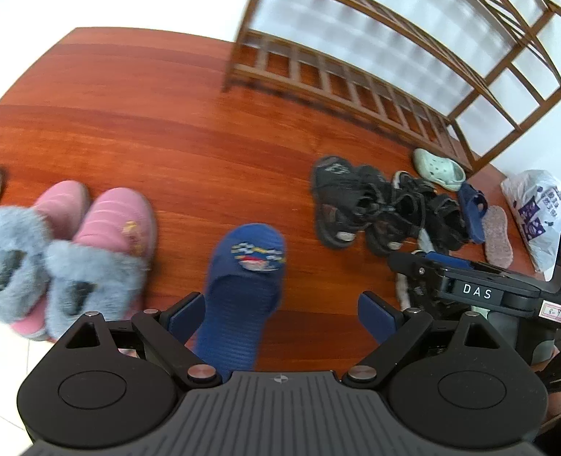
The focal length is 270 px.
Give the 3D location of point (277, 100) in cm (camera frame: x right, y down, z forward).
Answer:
(-0.6, -25.5, 50.3)

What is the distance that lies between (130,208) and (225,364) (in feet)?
0.625

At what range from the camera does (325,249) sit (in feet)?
1.245

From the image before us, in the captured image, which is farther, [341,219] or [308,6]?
[308,6]

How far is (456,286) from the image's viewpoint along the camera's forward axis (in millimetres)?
145

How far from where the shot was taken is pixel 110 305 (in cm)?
18.1

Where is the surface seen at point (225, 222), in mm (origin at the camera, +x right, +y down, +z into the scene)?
(-71, -7, 345)

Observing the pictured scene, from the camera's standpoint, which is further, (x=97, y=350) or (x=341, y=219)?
(x=341, y=219)

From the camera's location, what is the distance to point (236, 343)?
10.27 inches

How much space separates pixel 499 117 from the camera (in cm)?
66.3

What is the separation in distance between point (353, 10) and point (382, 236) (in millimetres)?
535

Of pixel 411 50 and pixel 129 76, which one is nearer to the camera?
pixel 129 76

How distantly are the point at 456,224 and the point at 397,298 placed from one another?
174mm

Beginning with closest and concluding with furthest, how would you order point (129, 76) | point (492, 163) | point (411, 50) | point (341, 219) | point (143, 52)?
point (341, 219) → point (129, 76) → point (143, 52) → point (411, 50) → point (492, 163)

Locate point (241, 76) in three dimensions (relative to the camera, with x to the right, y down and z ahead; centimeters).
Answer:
(-8.2, -31.4, 50.2)

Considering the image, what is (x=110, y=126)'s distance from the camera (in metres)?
0.344

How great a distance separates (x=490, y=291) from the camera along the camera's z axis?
131 mm

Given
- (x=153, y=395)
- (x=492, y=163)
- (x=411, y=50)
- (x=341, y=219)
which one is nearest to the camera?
(x=153, y=395)

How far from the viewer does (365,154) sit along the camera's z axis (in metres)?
0.519

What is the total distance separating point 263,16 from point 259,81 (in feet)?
0.640

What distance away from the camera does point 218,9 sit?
0.481 meters

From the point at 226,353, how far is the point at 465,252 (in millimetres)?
548

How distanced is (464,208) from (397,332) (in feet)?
2.129
